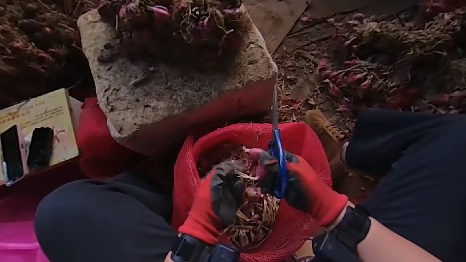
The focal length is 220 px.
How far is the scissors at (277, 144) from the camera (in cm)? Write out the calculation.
Edge pixels: (273, 93), (285, 191)
Physical span across the line of sight ≈ 18.5 cm
Span in the image = √((285 − 273)² + (191 − 93)²) = 99 px
Distance = focal length × physical span ÷ span in the image = 220 × 18.5 ÷ 99 = 41.1 cm
